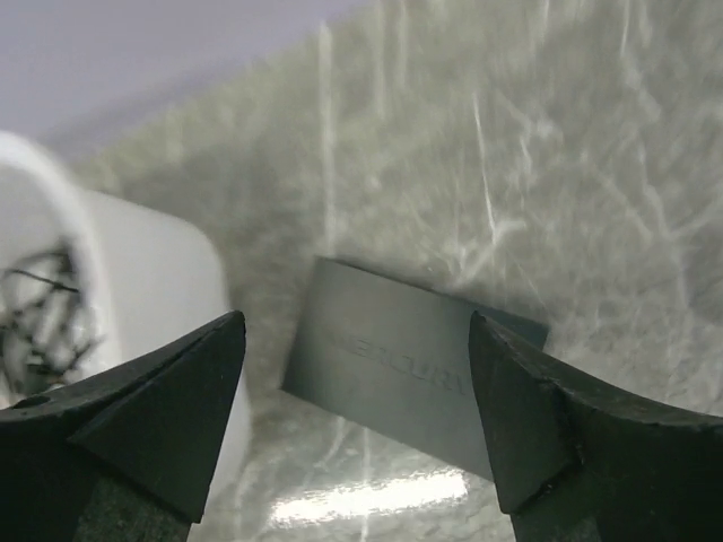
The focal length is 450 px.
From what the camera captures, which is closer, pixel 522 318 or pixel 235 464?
pixel 522 318

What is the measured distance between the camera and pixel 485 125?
0.301 metres

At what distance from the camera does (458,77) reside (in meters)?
0.308

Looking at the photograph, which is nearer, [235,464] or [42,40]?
[42,40]

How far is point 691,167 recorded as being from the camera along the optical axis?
0.854 feet

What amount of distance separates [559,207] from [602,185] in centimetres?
2.8

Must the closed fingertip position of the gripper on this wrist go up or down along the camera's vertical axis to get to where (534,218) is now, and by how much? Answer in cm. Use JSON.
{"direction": "up", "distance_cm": 5.1}

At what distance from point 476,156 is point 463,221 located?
45mm

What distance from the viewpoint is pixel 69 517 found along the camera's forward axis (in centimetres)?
6.8

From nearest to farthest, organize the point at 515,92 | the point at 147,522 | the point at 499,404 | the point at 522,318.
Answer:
the point at 147,522
the point at 499,404
the point at 522,318
the point at 515,92

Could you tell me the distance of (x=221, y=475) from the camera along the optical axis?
1.088 feet

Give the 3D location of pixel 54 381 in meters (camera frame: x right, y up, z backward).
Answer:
(-0.291, -0.104, -0.406)

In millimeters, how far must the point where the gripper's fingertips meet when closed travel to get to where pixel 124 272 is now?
159

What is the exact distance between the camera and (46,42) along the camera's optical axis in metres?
0.288

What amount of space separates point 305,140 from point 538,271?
0.197 meters

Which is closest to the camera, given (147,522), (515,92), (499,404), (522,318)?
(147,522)

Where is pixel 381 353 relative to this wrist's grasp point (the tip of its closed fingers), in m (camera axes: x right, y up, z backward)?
(0.013, -0.038, -0.145)

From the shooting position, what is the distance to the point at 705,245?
257mm

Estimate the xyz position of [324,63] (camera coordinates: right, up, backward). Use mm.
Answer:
(-35, 158, -342)

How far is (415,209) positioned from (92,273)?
0.200 m

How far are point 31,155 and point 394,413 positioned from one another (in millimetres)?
256

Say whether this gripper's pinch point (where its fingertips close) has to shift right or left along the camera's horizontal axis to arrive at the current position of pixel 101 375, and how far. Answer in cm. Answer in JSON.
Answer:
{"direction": "left", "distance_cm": 5.0}

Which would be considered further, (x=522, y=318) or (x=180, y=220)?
(x=180, y=220)

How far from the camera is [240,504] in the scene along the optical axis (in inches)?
13.80

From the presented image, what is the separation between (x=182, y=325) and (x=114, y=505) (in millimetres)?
226

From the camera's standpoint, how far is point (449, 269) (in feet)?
1.000

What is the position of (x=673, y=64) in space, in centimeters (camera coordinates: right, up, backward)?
(18.4, 12.3, -26.6)
